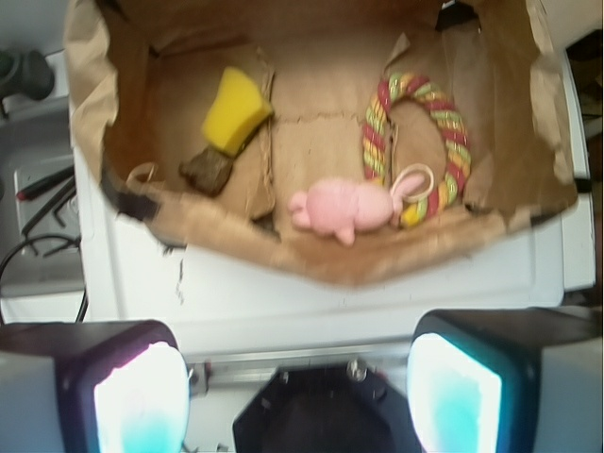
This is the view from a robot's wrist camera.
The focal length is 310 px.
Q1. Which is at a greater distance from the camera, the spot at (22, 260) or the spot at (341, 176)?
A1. spot at (22, 260)

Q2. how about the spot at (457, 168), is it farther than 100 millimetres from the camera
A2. yes

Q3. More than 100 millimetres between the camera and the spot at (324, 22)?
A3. yes

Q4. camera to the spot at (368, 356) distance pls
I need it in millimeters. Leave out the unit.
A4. 260

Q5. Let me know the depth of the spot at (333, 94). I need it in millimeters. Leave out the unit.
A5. 257

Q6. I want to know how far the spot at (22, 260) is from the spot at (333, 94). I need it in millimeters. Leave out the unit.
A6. 410

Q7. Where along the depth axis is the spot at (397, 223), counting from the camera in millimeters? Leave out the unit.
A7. 237

